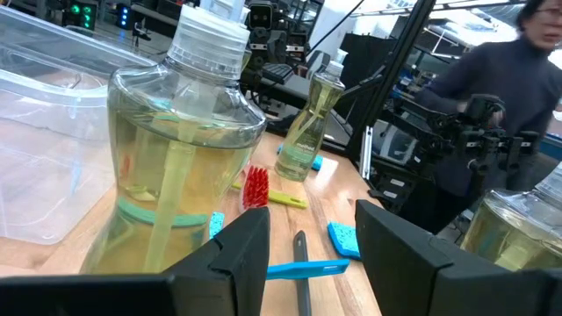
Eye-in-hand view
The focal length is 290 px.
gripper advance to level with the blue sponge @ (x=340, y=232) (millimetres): 258
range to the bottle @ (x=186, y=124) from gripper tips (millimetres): 55
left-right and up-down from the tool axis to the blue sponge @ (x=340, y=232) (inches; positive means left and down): (-2.8, 7.2)
